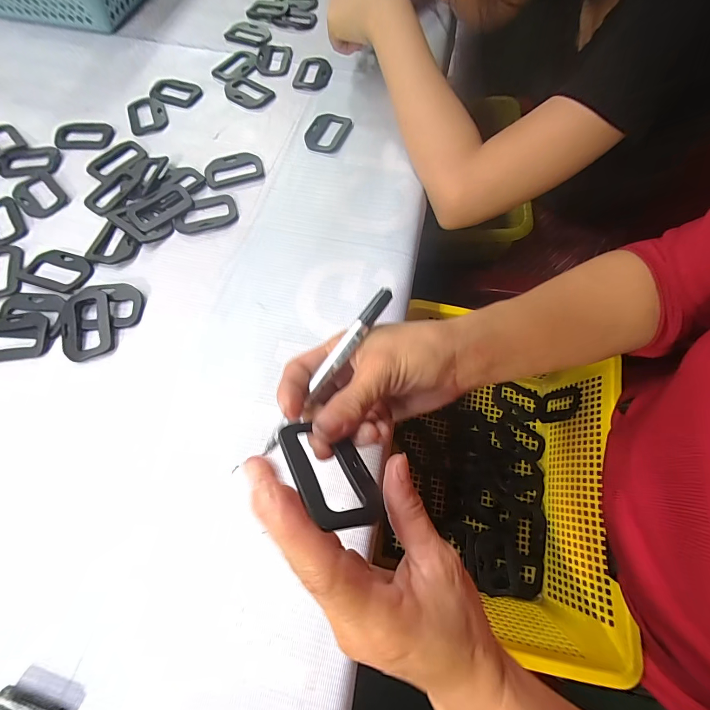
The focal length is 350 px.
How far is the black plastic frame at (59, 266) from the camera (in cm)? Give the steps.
Endpoints: (28, 264), (89, 279)
Real span ≈ 5.8 cm
Span in the image = √((89 - 28)² + (279 - 264)²) = 63 px
Depth = focal length × real span / span in the image = 350 × 5.8 / 63 = 32.2 cm
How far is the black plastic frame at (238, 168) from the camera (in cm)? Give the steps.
Endpoints: (205, 177), (262, 163)
Real span ≈ 6.4 cm
Span in the image = √((262 - 205)² + (177 - 163)²) = 59 px
Depth = focal length × real span / span in the image = 350 × 6.4 / 59 = 38.0 cm
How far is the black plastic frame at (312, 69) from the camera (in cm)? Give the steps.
Endpoints: (295, 74), (331, 74)
Real span ≈ 4.6 cm
Span in the image = 331 - 295 = 36 px
Depth = focal length × real span / span in the image = 350 × 4.6 / 36 = 44.7 cm
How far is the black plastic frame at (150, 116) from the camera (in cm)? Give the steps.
Endpoints: (128, 120), (166, 111)
Real span ≈ 4.6 cm
Span in the image = √((166 - 128)² + (120 - 111)²) = 39 px
Depth = focal length × real span / span in the image = 350 × 4.6 / 39 = 41.3 cm
